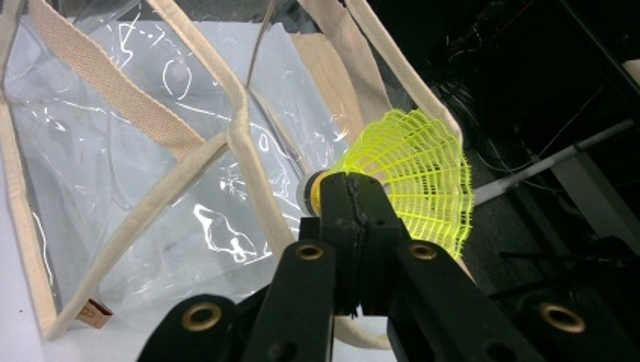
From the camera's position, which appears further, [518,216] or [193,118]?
[518,216]

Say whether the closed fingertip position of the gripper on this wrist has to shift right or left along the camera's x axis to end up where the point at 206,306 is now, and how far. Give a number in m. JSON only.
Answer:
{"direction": "left", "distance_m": 0.029}

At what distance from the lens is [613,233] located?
1.224m

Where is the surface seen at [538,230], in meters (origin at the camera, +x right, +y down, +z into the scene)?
(1.047, 0.232, 1.551)

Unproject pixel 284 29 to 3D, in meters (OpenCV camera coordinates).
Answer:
(-0.048, -0.217, 0.465)

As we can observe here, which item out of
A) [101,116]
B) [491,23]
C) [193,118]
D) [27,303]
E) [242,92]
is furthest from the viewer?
[491,23]

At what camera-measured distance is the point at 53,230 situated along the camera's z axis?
0.249 m

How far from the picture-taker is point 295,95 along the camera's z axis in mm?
419

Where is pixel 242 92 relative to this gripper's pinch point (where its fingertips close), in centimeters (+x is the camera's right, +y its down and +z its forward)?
(-4.5, -5.0, 4.1)

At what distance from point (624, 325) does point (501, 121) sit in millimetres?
1230

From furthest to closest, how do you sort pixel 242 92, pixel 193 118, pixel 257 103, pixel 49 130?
pixel 257 103, pixel 193 118, pixel 49 130, pixel 242 92

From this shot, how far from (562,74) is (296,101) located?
1470 millimetres

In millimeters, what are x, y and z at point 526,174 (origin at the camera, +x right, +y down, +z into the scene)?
(918, -32, 1441)

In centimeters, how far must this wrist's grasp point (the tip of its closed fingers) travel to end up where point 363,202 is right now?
1.7

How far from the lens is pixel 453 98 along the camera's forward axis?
1.729 meters

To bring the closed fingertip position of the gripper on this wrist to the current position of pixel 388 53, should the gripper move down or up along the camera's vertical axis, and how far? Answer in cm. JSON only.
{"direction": "up", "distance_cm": 8.0}

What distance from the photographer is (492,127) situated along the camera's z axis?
175.7 cm

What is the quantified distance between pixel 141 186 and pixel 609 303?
1.112m

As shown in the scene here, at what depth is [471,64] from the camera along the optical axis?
5.733ft

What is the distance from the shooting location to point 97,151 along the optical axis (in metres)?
0.289

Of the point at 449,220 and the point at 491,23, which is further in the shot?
the point at 491,23

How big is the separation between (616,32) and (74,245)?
1534 millimetres

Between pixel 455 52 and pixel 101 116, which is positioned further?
pixel 455 52

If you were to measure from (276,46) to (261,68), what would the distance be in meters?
0.054

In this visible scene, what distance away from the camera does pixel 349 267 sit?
3.22 inches

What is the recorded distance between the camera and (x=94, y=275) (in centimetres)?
17.6

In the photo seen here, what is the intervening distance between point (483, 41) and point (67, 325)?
1.882 metres
